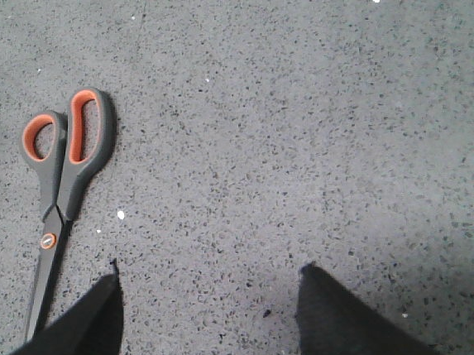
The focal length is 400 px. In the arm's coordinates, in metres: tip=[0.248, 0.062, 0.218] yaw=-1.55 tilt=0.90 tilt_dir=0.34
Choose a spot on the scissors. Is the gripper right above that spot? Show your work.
Scissors: at (64, 173)
Spot straight below the gripper: (292, 340)
Error right in the image ≈ -0.143 m
Error up in the image ≈ 0.119 m
Image right, in the arm's axes = (cos(yaw), sin(yaw)) = (cos(-1.55), sin(-1.55)) = (0.021, -1.000)
Image up, in the arm's axes = (-sin(yaw), cos(yaw)) = (1.000, 0.021)
Move = error right × image right + error up × image up = -0.143 × (0.021, -1.000) + 0.119 × (1.000, 0.021) = (0.116, 0.145) m
New position = tip + move = (0.248, 0.062) + (0.116, 0.145) = (0.364, 0.207) m
Distance to move = √(0.116² + 0.145²) = 0.186 m
Lined up (within 0.02 m)? 0.186 ≥ 0.02, so no
